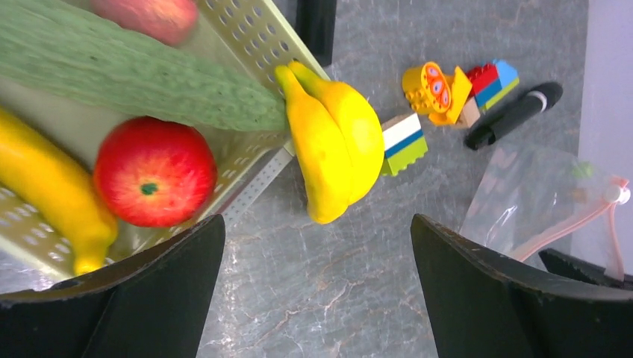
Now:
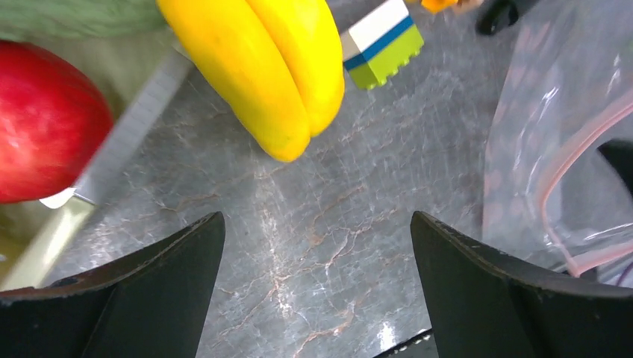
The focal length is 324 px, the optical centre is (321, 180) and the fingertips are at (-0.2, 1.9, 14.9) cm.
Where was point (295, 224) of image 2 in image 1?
[310, 270]
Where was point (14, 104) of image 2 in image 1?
[187, 169]
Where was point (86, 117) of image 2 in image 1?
[214, 179]
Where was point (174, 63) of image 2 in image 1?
[282, 155]
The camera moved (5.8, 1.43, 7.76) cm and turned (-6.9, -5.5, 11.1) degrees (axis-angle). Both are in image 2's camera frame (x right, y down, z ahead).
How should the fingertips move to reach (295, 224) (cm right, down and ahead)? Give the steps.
In image 1: (310, 270)
Lens distortion: small
Without the rotation = (310, 270) rotated by (6.9, 5.5, -11.1) degrees = (354, 227)
Parallax in x = 354 - 295 = 59 px
Pixels from centre = 354 - 321 = 33 px
Depth = (focal length * move right - pixels from centre * move ahead) / parallax = (324 * 5.8 - 33 * 7.76) / 59 = (1879.2 - 256.08) / 59 = 1623.12 / 59 = 27.5 cm
Right of the camera = (x - centre x) * depth / focal length = (295 - 321) * 27.5 / 324 = -2.2 cm
Down from the camera = (y - centre y) * depth / focal length = (224 - 180) * 27.5 / 324 = 3.7 cm
Offset = (right, down, depth) - fingertips = (-2.2, 3.7, 27.5) - (-0.2, 1.9, 14.9) = (-2.0, 1.8, 12.6) cm
If I closed now, would that point be between the fingertips? no
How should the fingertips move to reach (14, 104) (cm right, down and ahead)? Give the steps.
In image 1: (187, 169)
Lens distortion: small
Without the rotation = (187, 169) rotated by (6.9, 5.5, -11.1) degrees = (218, 153)
Parallax in x = 218 - 14 = 204 px
Pixels from centre = 218 - 321 = -103 px
Depth = (focal length * move right - pixels from centre * move ahead) / parallax = (324 * 5.8 - (-103) * 7.76) / 204 = (1879.2 - (-799.28)) / 204 = 2678.48 / 204 = 13.1 cm
Right of the camera: about -12.6 cm
Down from the camera: about -3.1 cm
Offset = (right, down, depth) - fingertips = (-12.6, -3.1, 13.1) - (-0.2, 1.9, 14.9) = (-12.4, -5.0, -1.8) cm
If I closed now, would that point be between the fingertips? no
